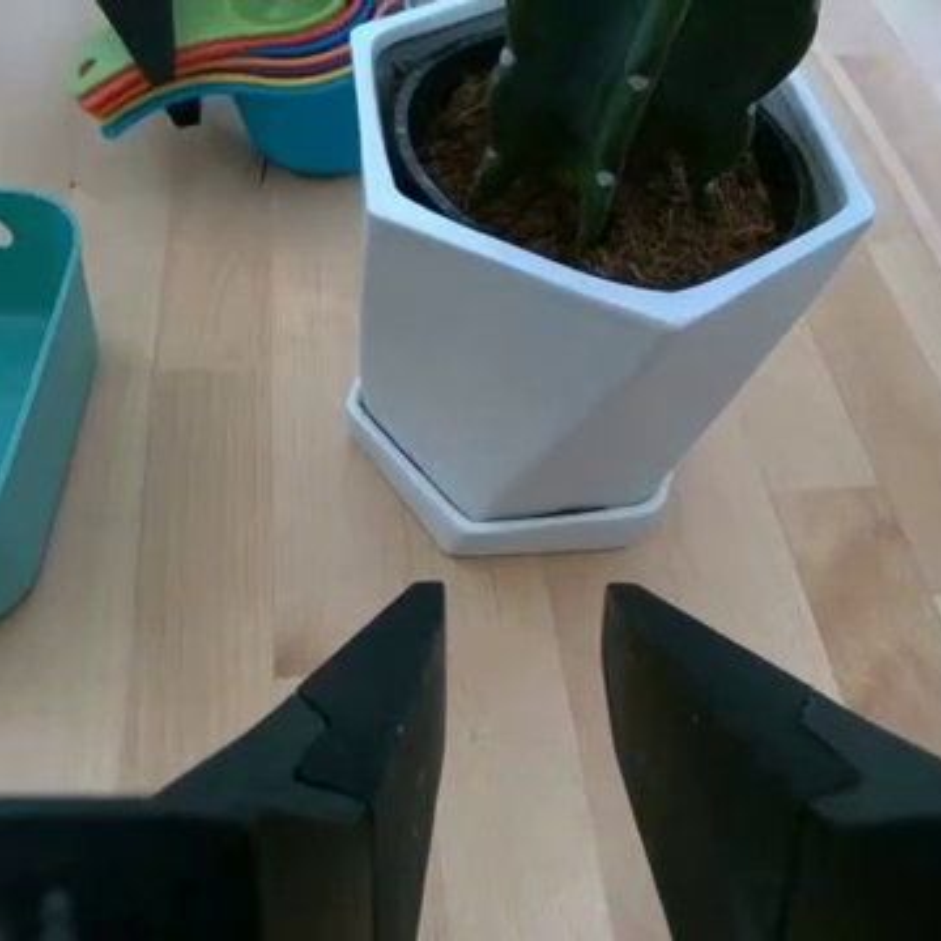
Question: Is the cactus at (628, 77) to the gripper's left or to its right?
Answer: Right

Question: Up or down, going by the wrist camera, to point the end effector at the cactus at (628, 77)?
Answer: Up

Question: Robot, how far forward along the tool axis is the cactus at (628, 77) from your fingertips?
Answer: Around 10.0 centimeters

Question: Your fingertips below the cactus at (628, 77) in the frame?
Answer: Yes

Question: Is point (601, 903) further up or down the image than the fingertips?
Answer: Down

